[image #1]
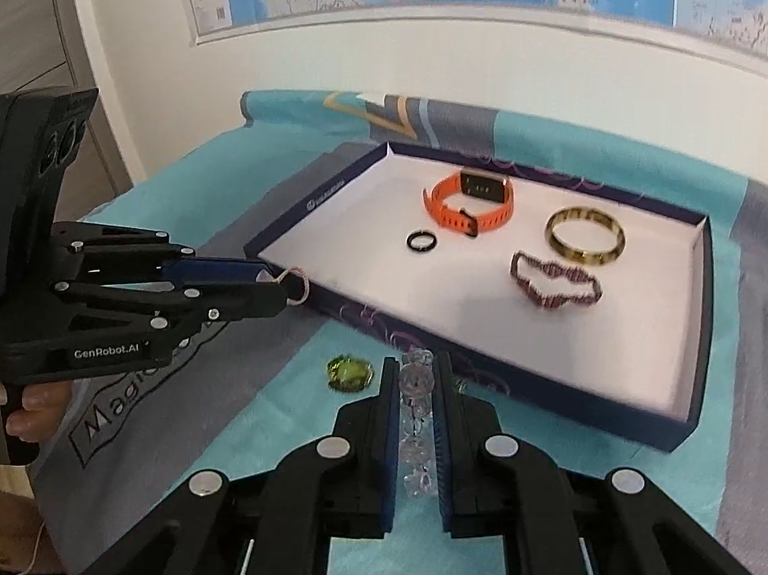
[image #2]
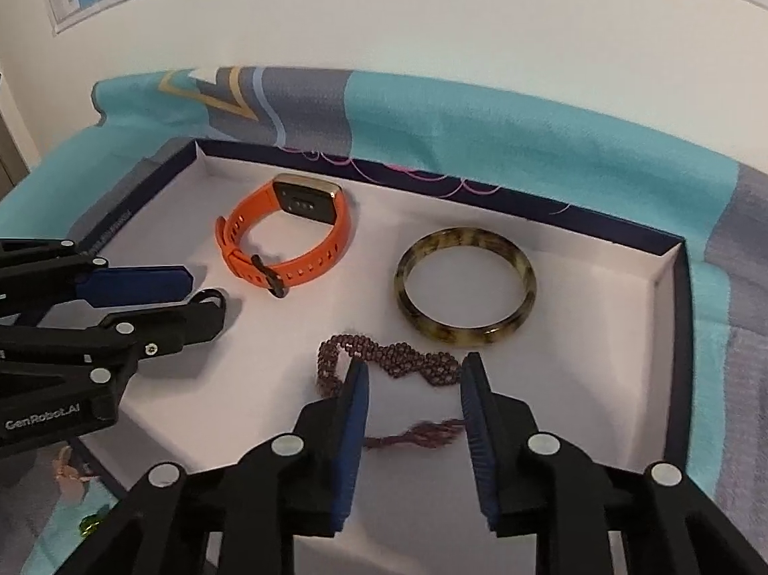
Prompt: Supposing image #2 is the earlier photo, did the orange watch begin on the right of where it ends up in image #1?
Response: no

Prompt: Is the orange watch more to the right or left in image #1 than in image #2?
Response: right

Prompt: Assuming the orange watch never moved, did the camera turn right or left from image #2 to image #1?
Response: left

